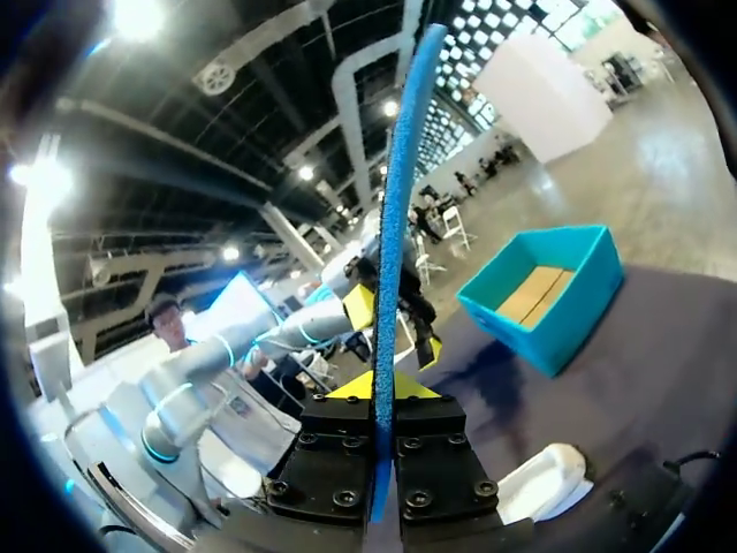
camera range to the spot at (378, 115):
236.9 in
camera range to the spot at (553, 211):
102.9 in
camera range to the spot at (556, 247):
21.1 in
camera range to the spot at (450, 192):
269.7 in
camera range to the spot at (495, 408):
16.3 in
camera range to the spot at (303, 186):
266.6 in
